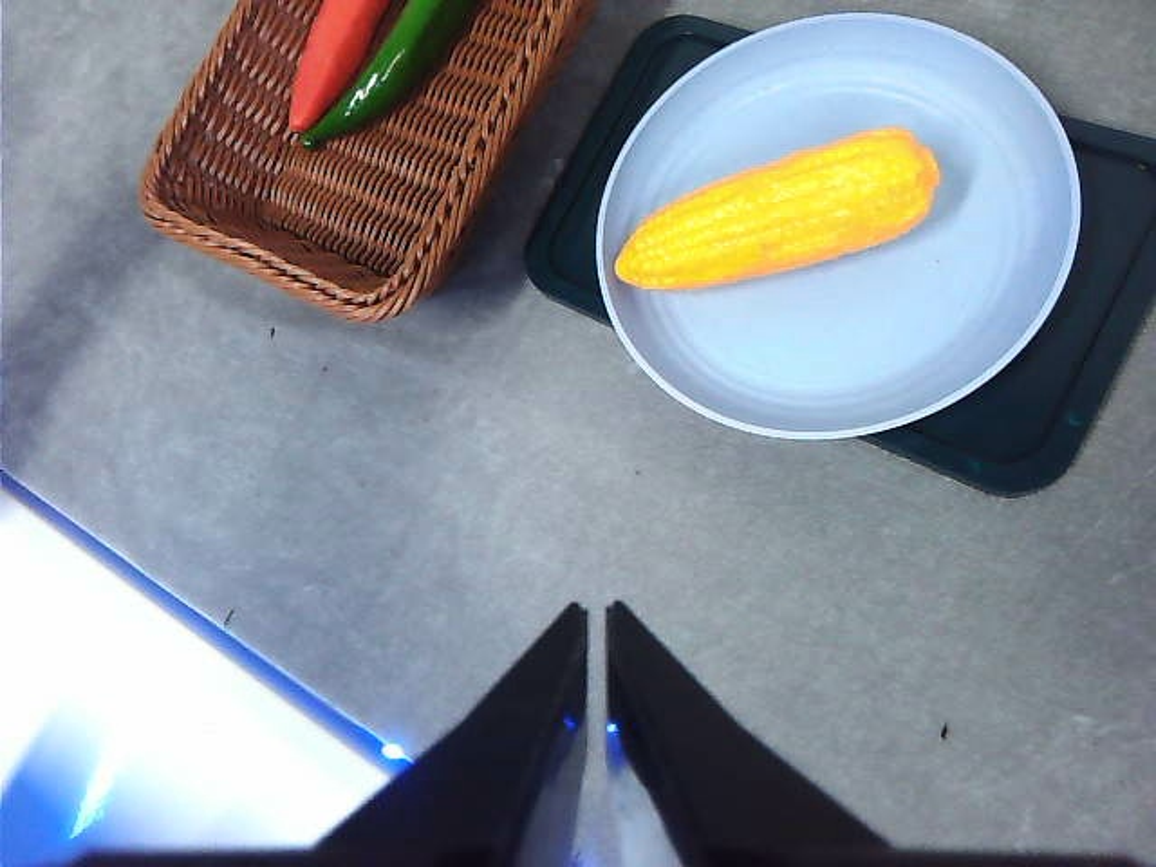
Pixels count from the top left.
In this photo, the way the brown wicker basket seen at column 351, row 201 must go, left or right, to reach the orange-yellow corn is right.
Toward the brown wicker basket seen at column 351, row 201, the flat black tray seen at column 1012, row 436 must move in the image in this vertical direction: up.
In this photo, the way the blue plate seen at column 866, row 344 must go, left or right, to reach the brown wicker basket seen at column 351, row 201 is left.
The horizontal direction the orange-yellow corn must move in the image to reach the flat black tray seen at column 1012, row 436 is right.
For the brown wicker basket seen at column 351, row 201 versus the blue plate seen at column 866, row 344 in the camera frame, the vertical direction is up.
